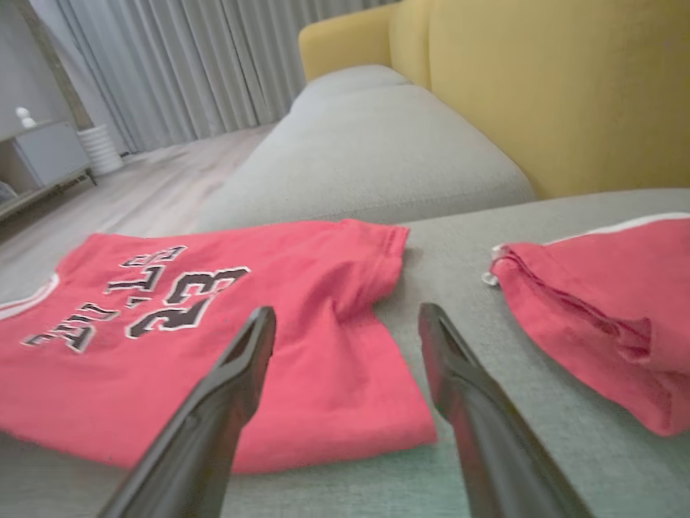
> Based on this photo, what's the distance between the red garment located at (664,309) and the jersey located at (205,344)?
24.1 cm
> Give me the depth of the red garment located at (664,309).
15.0 cm
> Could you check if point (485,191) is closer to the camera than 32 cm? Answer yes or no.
no
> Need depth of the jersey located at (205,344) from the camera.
22.0 cm
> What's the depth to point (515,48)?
61.9 cm
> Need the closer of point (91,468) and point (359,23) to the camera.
point (91,468)
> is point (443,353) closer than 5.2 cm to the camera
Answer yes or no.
no
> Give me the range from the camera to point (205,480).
5.9 cm
